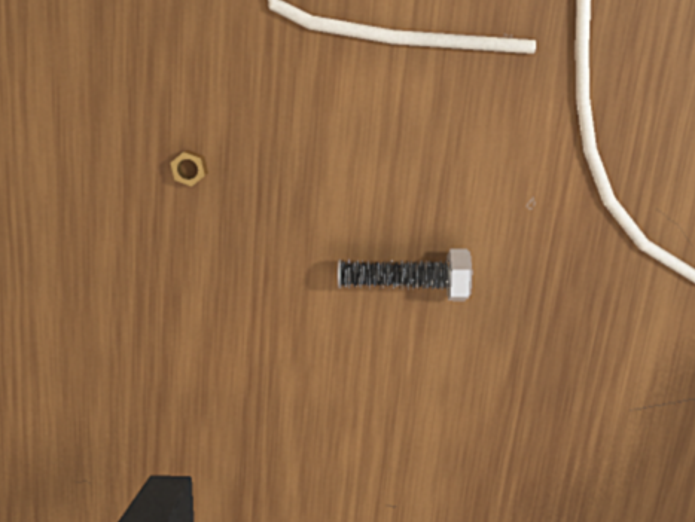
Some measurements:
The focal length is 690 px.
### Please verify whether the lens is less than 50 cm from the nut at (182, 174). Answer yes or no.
Yes.

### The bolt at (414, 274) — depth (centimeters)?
22.1 cm.

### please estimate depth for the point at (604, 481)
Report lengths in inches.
10.1 in.

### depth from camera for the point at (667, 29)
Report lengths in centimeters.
20.5 cm.

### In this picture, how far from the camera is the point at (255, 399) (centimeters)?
25.1 cm.

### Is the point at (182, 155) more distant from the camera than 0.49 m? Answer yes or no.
No.

